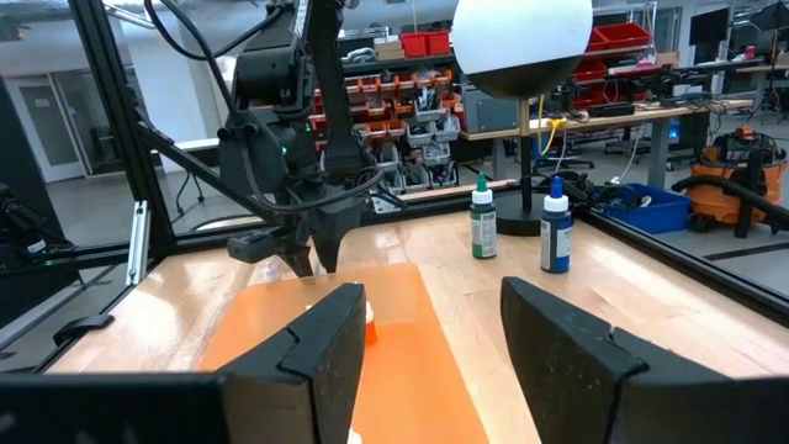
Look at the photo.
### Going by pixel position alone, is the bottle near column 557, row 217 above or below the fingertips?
Above

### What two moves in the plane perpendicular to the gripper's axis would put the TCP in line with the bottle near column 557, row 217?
Right 18.3 cm; down 10.6 cm

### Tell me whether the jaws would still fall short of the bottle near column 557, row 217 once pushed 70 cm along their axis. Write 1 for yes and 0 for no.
0

